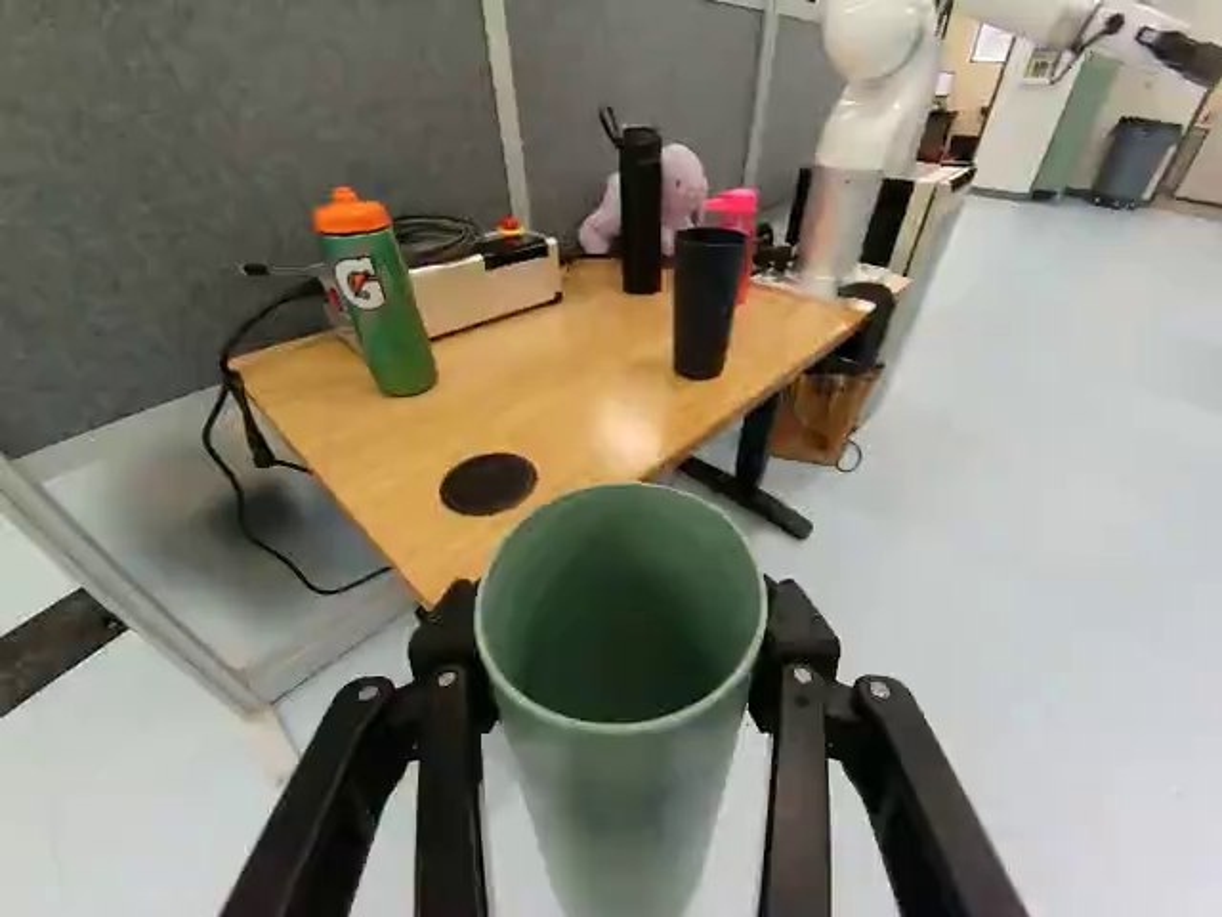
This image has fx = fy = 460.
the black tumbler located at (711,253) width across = 7 cm
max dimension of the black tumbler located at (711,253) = 18 cm
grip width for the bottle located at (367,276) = 8 cm
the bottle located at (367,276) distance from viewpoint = 47 cm
